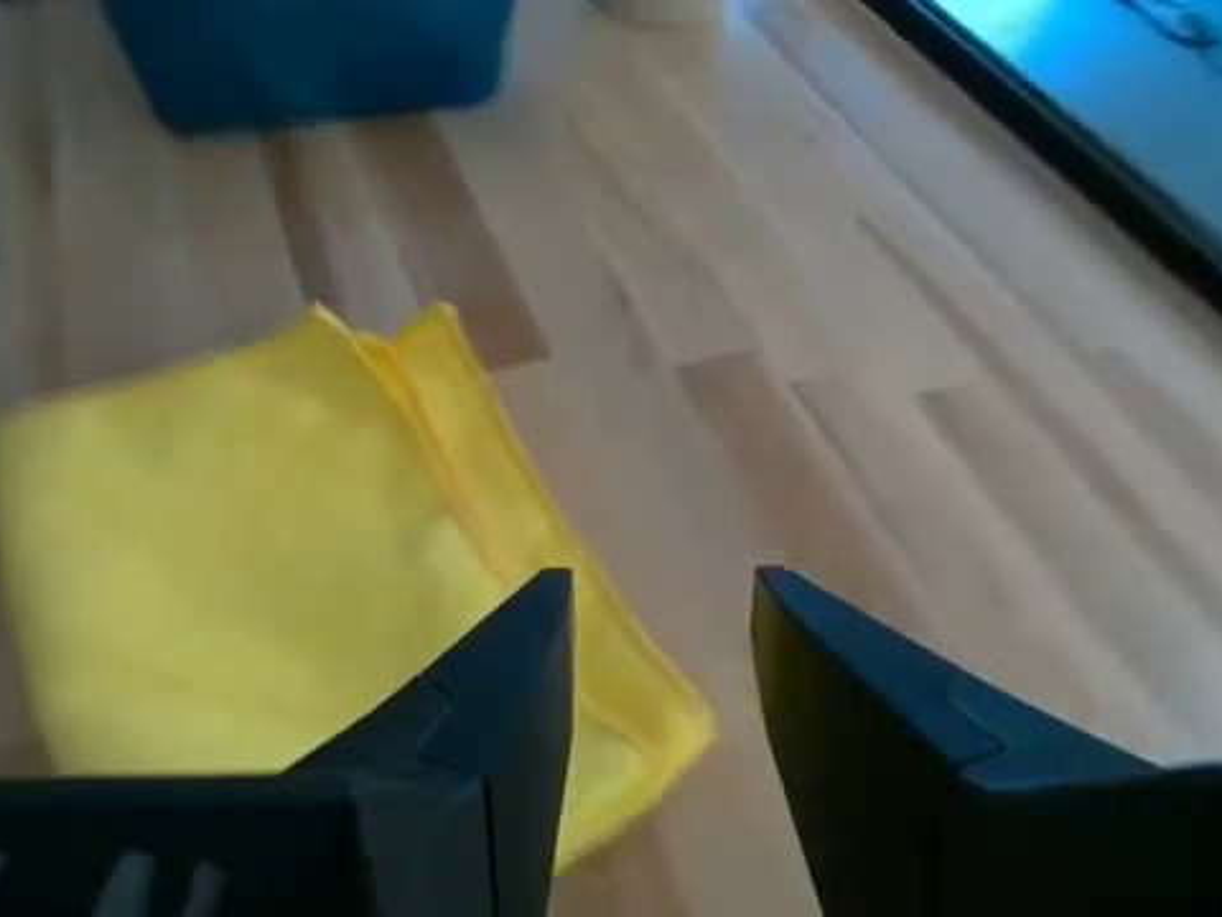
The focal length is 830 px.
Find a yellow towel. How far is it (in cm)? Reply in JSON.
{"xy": [278, 513], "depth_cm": 27.4}
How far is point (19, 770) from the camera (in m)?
0.221
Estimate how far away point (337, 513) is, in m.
0.277
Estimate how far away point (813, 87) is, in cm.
48.2
